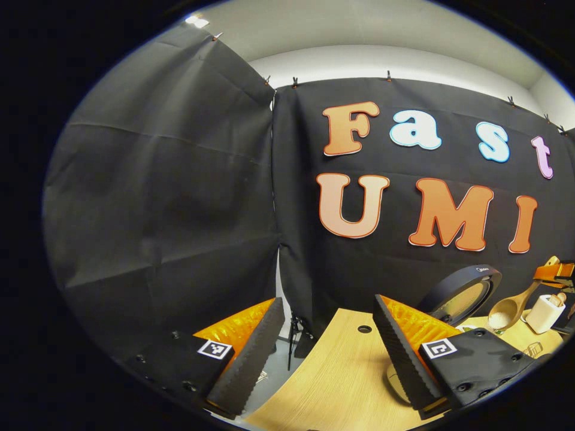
For my depth test, please say which of point (260, 287) and point (286, 352) is the farther object.
point (286, 352)
Along the viewing direction, how far away is point (426, 258), in inches? Number only.
24.5
From the camera, how far is point (231, 297), in inches? Number only.
26.8
distance from point (260, 287) to point (286, 352), in inches? Number only.
30.8
How far is point (214, 103) from me, looking through this camera, in inches? Number only.
22.7
If you stretched a string from point (257, 168) straight to point (257, 281), how long would it be, in inches? Number only.
23.6
Estimate the camera's range to point (257, 281). Answer in inches. Number only.
33.6
